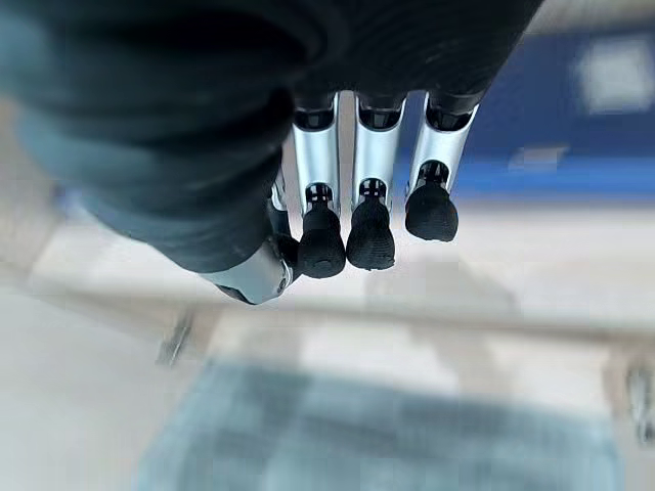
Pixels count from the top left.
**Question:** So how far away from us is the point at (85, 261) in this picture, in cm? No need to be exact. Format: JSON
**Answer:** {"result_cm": 50}

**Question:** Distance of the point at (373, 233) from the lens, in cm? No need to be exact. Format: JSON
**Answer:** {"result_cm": 11}

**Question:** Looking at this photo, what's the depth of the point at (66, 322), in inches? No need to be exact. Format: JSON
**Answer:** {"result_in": 20}

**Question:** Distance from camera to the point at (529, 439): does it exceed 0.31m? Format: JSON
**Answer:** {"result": true}

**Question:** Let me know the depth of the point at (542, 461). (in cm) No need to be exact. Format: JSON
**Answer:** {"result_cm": 53}

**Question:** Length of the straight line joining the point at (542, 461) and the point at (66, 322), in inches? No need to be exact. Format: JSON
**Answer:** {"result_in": 32}

